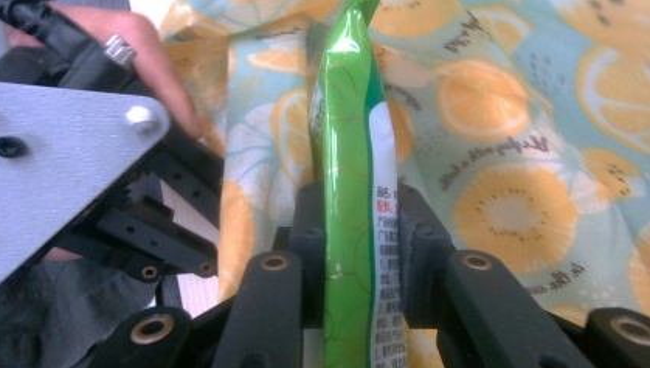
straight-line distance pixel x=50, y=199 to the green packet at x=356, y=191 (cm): 9.5
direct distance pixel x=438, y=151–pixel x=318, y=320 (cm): 11.9
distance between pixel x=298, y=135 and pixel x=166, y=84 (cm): 6.2
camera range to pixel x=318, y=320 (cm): 7.9
